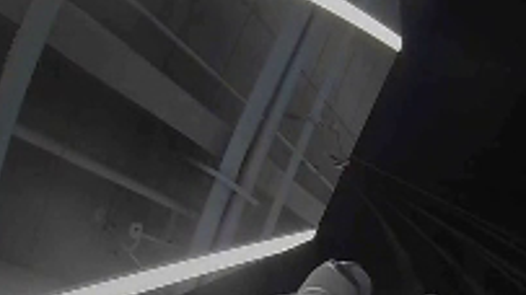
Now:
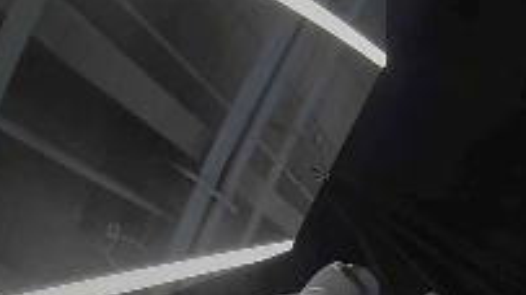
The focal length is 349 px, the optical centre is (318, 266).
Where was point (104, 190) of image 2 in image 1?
[125, 190]
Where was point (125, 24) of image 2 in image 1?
[138, 26]
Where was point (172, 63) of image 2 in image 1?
[186, 60]
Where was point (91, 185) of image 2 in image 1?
[112, 186]
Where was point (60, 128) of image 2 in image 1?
[79, 132]
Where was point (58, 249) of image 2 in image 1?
[82, 252]
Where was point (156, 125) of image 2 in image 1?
[174, 123]
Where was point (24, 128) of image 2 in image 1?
[43, 135]
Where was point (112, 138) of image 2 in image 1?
[131, 139]
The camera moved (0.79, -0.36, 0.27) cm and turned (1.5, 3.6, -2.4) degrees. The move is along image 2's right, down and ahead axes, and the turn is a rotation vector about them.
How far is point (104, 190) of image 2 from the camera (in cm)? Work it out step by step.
Same point in image 1: (125, 190)
Lens distortion: too large to triangulate
Depth ≈ 207.3 cm
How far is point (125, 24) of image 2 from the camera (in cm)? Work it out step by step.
Same point in image 1: (138, 26)
Lens distortion: too large to triangulate
Depth ≈ 184.9 cm
